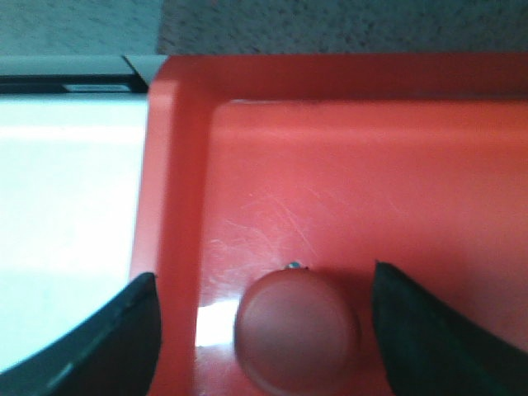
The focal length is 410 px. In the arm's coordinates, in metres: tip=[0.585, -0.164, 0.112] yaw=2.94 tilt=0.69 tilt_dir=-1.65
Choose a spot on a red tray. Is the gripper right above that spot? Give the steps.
Red tray: pixel (332, 164)
Going straight down, the gripper lands at: (274, 301)
Gap right in the image ≈ 0.026 m
Gap up in the image ≈ 0.070 m
Image right, in the arm's axes = (cos(yaw), sin(yaw)) = (cos(2.94), sin(2.94)) = (-0.980, 0.200)
Image up, in the arm's axes = (-sin(yaw), cos(yaw)) = (-0.200, -0.980)
Move = gap right * image right + gap up * image up = 0.026 * (-0.980, 0.200) + 0.070 * (-0.200, -0.980) = (-0.039, -0.063) m
Target = tip + move = (0.585, -0.164) + (-0.039, -0.063) = (0.546, -0.227) m
Distance to move = sqrt((-0.039)^2 + (-0.063)^2) = 0.074 m
Lined up (within 0.02 m)? 0.074 >= 0.02, so no
